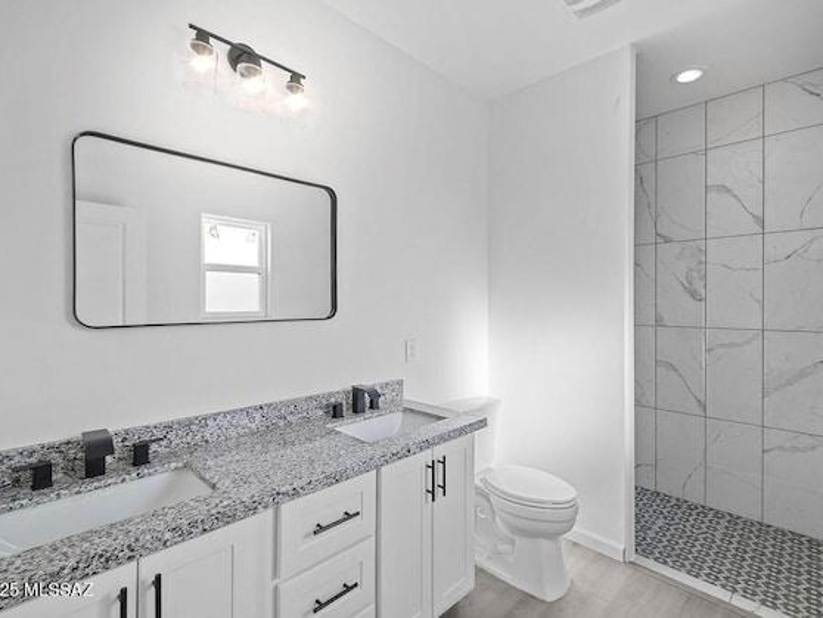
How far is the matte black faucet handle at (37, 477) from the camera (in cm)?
120.7
